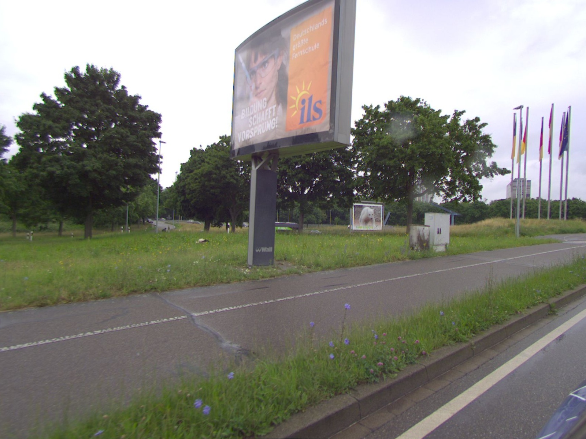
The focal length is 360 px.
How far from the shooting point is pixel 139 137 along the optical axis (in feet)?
99.7

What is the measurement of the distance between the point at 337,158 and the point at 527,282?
30981mm

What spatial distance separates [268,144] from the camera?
8077mm

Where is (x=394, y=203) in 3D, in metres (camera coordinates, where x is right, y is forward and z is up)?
(11.65, 41.74, 1.77)

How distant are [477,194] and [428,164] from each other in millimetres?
6011

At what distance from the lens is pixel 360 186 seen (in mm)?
39072

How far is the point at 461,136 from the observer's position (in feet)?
109

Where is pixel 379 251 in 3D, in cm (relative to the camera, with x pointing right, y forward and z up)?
(279, 1173, -98)

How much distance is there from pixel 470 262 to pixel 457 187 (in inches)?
1101

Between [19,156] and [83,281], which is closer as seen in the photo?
[83,281]

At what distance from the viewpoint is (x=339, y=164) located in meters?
36.3

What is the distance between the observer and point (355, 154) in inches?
1452

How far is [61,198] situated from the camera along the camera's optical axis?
1209 inches

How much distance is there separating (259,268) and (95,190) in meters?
25.4

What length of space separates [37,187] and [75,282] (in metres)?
26.5

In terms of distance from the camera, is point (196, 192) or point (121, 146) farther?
point (196, 192)

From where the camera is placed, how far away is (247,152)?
8.68m

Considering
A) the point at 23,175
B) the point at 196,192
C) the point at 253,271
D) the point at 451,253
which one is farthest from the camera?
the point at 196,192

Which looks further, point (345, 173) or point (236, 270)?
point (345, 173)

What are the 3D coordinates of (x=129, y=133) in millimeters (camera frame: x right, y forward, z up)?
(-16045, 35417, 8108)

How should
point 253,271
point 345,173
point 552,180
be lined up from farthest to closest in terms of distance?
1. point 552,180
2. point 345,173
3. point 253,271

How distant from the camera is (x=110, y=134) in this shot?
93.0 feet

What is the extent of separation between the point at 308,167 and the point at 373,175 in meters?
6.38
